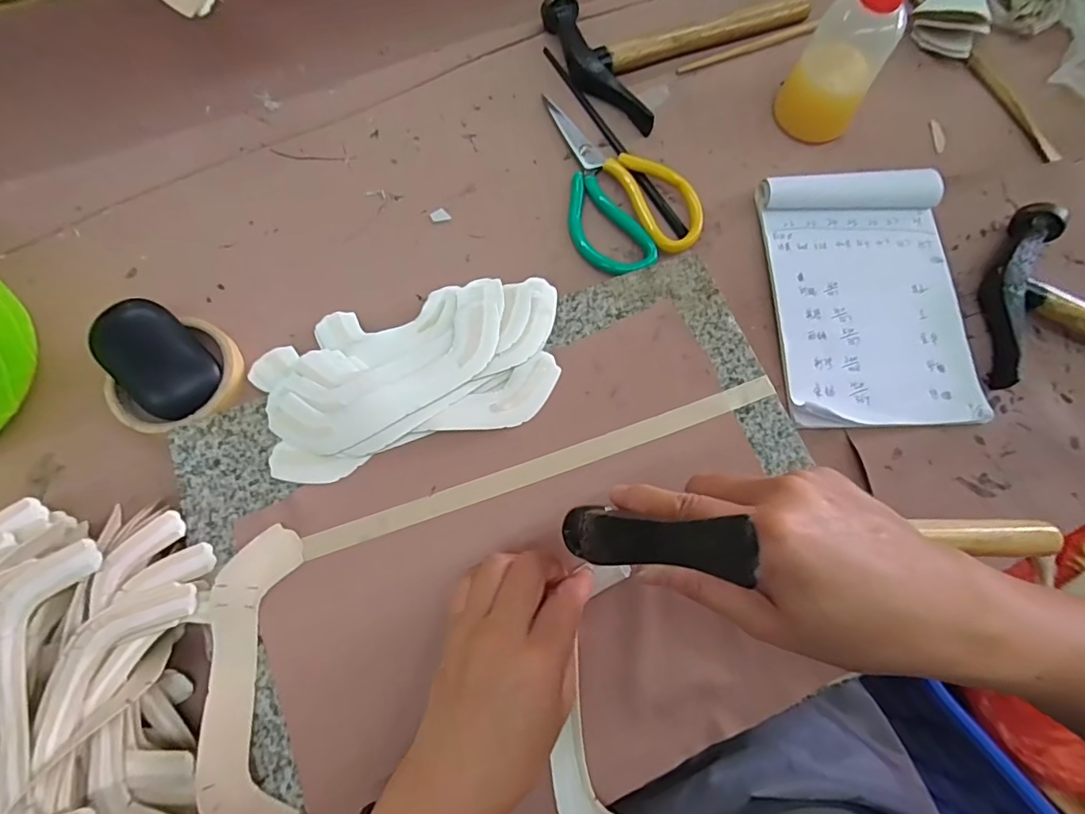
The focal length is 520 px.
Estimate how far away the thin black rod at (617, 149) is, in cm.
44.9
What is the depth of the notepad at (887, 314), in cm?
39.9
